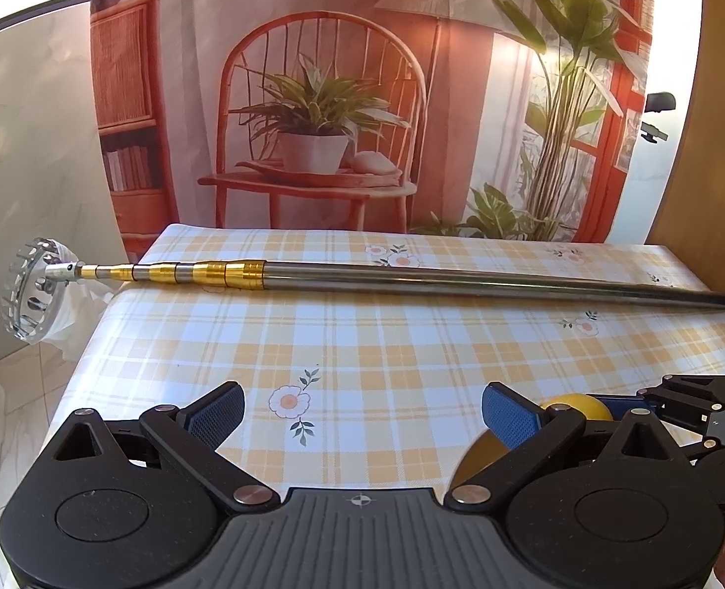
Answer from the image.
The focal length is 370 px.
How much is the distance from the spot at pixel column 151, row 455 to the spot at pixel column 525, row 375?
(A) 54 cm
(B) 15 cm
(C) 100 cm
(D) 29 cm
(D)
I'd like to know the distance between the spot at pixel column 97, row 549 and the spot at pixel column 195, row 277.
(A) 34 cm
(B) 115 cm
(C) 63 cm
(A)
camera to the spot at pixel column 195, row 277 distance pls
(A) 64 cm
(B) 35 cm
(B)
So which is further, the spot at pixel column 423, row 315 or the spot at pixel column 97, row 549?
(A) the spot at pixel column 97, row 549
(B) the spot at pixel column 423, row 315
(B)
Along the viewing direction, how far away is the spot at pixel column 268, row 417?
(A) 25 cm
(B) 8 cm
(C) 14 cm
(A)
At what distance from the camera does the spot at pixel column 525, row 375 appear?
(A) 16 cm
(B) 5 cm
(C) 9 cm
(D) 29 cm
(D)
